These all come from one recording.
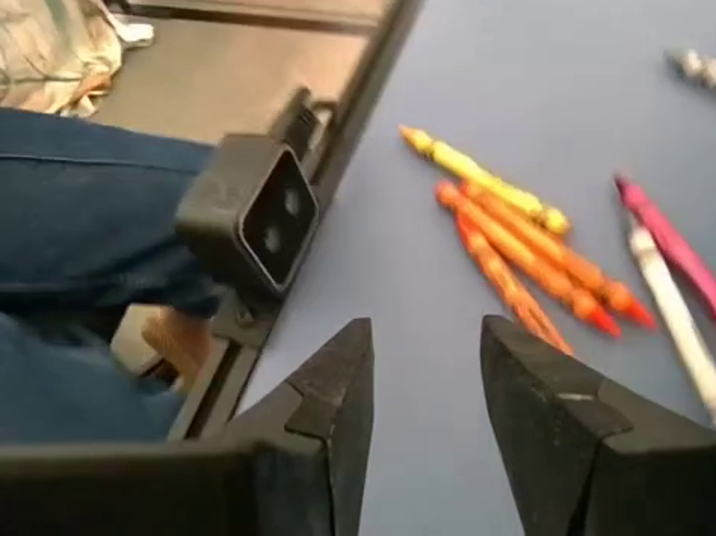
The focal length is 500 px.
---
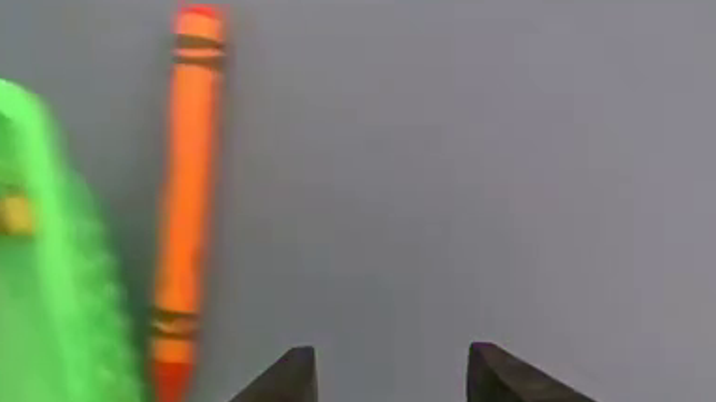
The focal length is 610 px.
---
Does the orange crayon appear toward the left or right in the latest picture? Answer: Left.
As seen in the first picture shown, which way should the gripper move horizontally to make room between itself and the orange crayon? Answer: Left.
